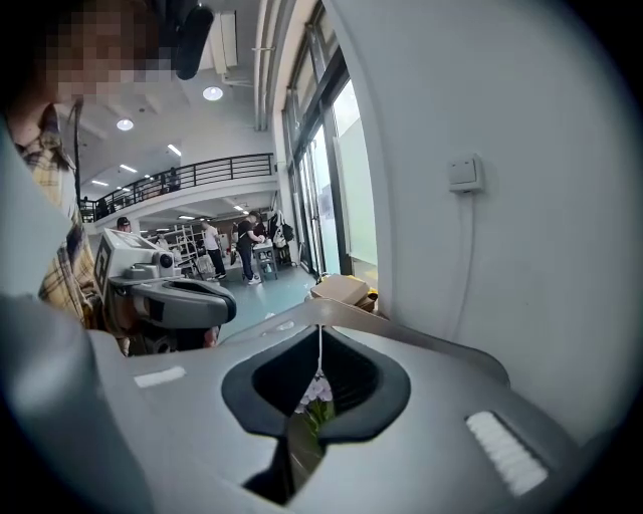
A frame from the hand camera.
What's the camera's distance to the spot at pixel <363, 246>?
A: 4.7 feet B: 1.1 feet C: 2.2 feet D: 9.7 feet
A
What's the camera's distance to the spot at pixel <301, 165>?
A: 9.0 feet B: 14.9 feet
A
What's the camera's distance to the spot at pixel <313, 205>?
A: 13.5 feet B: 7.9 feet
B
